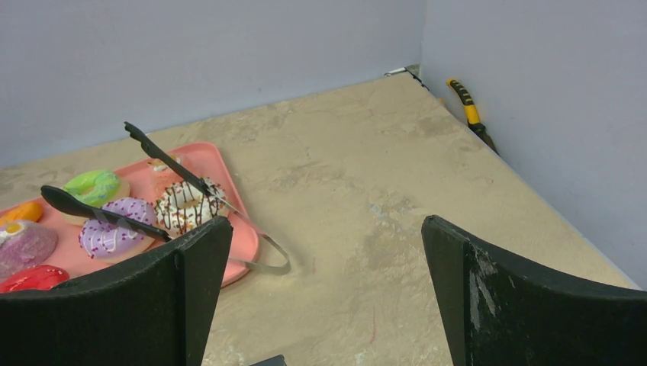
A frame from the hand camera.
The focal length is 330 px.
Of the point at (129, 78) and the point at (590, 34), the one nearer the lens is the point at (590, 34).
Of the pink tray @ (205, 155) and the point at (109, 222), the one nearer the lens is the point at (109, 222).
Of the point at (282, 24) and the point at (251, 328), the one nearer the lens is the point at (251, 328).
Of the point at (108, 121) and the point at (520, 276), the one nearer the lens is the point at (520, 276).
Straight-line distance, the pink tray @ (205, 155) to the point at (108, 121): 0.195 m.
